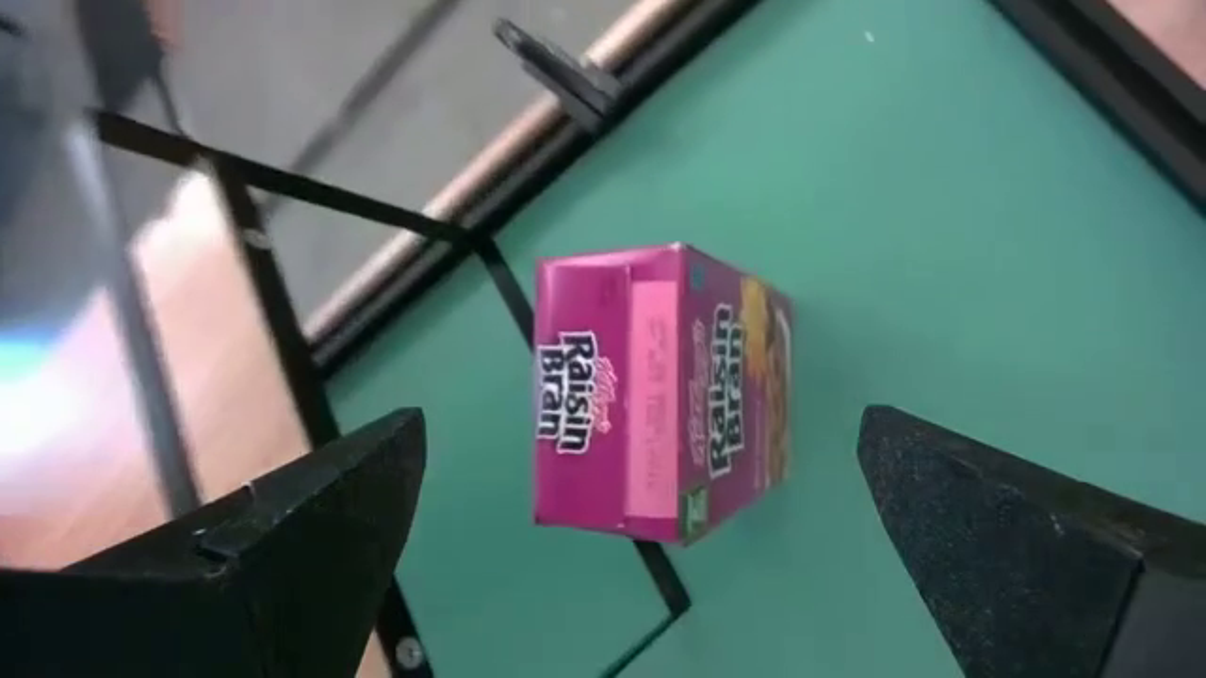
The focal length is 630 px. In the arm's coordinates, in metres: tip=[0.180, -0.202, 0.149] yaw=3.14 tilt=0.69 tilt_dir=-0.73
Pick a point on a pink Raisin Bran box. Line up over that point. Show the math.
Pink Raisin Bran box: at (651, 390)
Going straight down, the gripper lands at: (857, 407)
Gap right in the picture ≈ -0.020 m
Gap up in the picture ≈ 0.007 m
Picture right, in the arm's axes = (cos(yaw), sin(yaw)) = (cos(3.14), sin(3.14)) = (-1.000, 0.002)
Picture up, in the arm's axes = (-sin(yaw), cos(yaw)) = (-0.002, -1.000)
Move = gap right * picture right + gap up * picture up = -0.020 * (-1.000, 0.002) + 0.007 * (-0.002, -1.000) = (0.020, -0.007) m
Target = tip + move = (0.180, -0.202) + (0.020, -0.007) = (0.200, -0.209) m
Length of the move = sqrt(0.020^2 + (-0.007)^2) = 0.021 m
Already lined up (within 0.02 m)? 0.021 >= 0.02, so no
